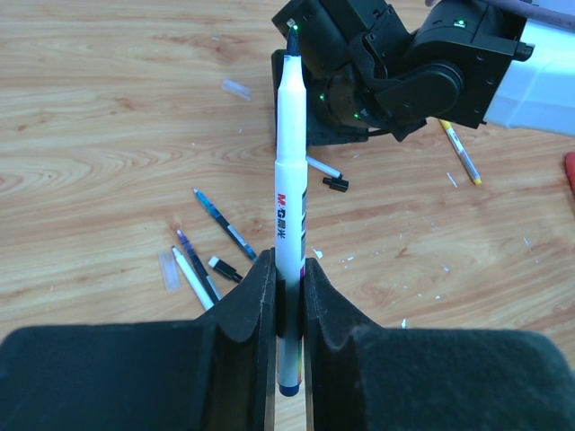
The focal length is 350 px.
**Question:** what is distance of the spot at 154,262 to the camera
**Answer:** 37.6cm

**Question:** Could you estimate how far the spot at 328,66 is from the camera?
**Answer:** 27.1cm

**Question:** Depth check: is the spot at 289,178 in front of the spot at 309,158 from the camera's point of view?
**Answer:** yep

